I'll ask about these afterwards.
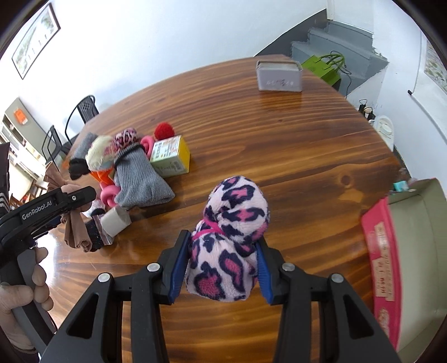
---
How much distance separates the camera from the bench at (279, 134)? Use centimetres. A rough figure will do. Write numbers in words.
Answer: twenty-seven centimetres
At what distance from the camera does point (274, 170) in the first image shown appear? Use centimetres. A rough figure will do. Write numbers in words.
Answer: twenty-four centimetres
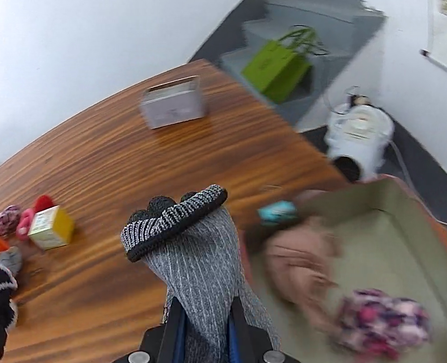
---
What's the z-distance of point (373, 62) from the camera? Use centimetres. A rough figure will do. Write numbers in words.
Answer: one hundred twelve centimetres
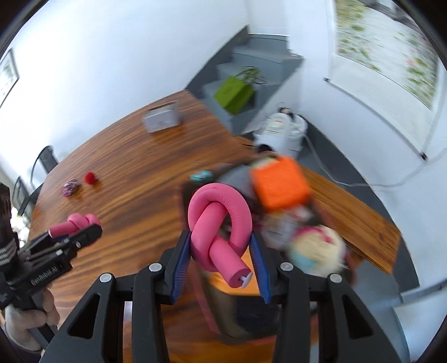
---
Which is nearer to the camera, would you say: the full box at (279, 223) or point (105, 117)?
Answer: the full box at (279, 223)
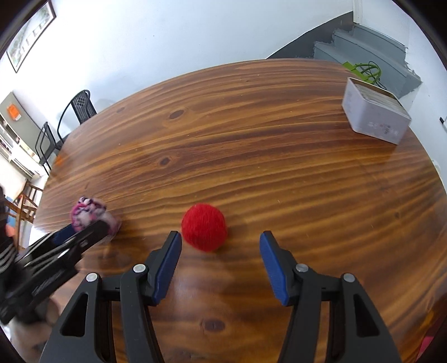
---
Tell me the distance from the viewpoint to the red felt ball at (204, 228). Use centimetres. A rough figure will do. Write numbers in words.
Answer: thirteen centimetres
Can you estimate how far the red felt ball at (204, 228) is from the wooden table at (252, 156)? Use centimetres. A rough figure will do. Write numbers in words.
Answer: eleven centimetres
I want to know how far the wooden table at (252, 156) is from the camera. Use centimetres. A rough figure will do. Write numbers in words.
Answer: twenty centimetres
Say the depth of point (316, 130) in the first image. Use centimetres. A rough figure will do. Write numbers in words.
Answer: twenty-six centimetres
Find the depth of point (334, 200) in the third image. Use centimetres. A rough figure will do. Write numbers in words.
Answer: fifty-eight centimetres
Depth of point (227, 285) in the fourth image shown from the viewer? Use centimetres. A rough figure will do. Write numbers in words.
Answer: fourteen centimetres
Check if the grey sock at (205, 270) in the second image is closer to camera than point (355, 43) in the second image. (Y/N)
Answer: Y
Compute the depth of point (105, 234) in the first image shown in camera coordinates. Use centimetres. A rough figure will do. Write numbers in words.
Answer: twenty-two centimetres
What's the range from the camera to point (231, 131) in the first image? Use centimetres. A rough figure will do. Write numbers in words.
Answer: thirty centimetres
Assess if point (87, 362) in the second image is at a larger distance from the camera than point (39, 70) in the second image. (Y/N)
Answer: N
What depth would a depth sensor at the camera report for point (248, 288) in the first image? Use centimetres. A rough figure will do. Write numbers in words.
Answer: nine centimetres
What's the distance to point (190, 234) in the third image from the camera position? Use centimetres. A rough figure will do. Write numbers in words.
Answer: eleven centimetres
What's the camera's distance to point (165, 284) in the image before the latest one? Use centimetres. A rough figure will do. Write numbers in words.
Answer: seven centimetres
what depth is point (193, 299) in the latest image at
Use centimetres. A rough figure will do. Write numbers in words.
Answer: thirteen centimetres
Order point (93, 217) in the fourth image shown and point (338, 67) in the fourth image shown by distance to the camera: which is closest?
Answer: point (93, 217) in the fourth image shown
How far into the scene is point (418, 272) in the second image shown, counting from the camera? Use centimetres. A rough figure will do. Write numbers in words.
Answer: twenty-two centimetres
